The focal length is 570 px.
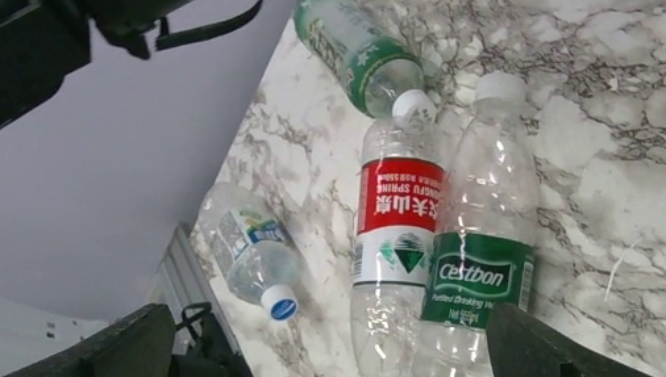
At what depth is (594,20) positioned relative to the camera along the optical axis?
0.38 meters

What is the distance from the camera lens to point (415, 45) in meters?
0.52

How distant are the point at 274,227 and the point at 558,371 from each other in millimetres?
504

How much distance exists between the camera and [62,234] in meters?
0.77

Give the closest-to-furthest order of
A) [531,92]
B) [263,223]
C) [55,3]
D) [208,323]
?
[55,3]
[531,92]
[263,223]
[208,323]

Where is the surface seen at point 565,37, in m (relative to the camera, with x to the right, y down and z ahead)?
(0.158, -0.102, 0.391)

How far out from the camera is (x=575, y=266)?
33.7 centimetres

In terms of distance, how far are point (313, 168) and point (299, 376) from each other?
210 millimetres

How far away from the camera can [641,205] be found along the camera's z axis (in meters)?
0.32

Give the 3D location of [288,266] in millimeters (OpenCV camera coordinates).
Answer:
(-42, 76, 550)

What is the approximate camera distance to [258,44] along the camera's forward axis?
769 millimetres

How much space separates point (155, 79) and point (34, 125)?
152mm

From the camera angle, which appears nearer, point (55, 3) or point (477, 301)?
point (55, 3)

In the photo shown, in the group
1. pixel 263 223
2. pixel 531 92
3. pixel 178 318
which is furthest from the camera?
pixel 178 318

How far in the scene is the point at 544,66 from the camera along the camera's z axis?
1.305 feet

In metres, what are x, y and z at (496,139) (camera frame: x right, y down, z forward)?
(0.107, -0.031, 0.371)

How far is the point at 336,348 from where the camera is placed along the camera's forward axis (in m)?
0.49

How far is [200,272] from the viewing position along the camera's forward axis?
0.75 m

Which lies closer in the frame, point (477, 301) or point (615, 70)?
point (477, 301)

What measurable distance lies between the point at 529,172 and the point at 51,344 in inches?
15.70

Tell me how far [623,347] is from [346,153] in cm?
32.1

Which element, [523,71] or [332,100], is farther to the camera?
[332,100]

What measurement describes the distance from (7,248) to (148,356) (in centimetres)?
73.0
